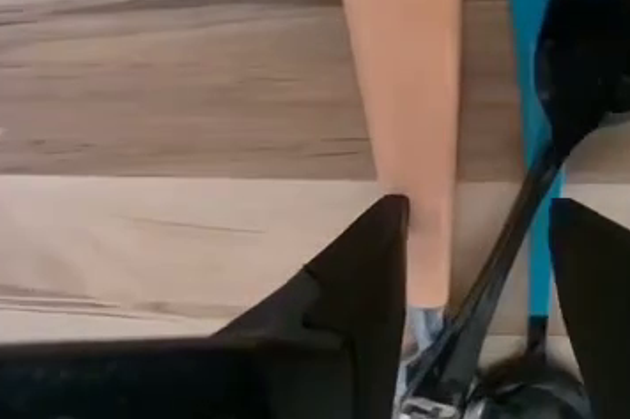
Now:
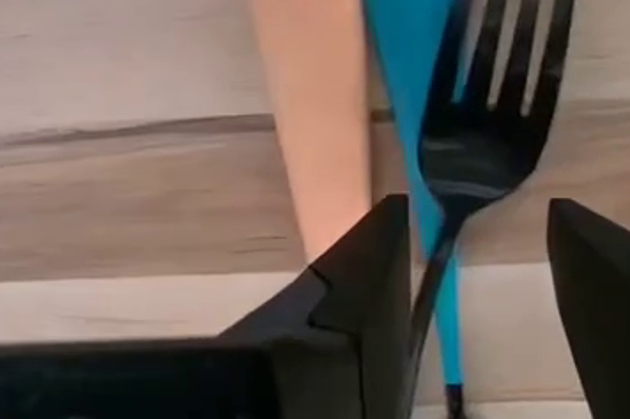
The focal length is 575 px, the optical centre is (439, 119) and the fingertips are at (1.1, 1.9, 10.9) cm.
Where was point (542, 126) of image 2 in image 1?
out of view
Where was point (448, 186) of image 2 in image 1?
[564, 101]
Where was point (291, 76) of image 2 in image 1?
out of view
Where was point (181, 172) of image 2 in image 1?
[258, 55]
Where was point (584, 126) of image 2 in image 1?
out of view
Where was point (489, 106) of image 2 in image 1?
out of view
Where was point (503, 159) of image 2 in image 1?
out of view
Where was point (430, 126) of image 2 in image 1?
[553, 23]
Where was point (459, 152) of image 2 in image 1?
[585, 58]
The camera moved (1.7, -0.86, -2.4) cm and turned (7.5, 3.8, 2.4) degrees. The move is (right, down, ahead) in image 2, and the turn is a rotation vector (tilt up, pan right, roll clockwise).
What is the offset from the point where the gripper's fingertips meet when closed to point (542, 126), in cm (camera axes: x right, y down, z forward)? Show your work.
Same point in image 1: out of view, so can't triangulate
Depth by eye ≈ 11.9 cm
Right of the camera = (x - centre x) × depth / focal length = (542 - 439) × 11.9 / 575 = 2.1 cm
Down from the camera = (y - centre y) × depth / focal length = (126 - 119) × 11.9 / 575 = 0.1 cm
From the fingertips = (right, down, depth) - fingertips = (2.1, 0.1, 11.9) - (1.1, 1.9, 10.9) = (1.0, -1.8, 1.0) cm
Between the fingers? no
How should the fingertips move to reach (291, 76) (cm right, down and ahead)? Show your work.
Same point in image 1: out of view, so can't triangulate
Depth by eye ≈ 11.6 cm
Right of the camera = (x - centre x) × depth / focal length = (291 - 439) × 11.6 / 575 = -3.0 cm
Down from the camera = (y - centre y) × depth / focal length = (76 - 119) × 11.6 / 575 = -0.9 cm
From the fingertips = (right, down, depth) - fingertips = (-3.0, -0.9, 11.6) - (1.1, 1.9, 10.9) = (-4.1, -2.8, 0.7) cm
Between the fingers? no
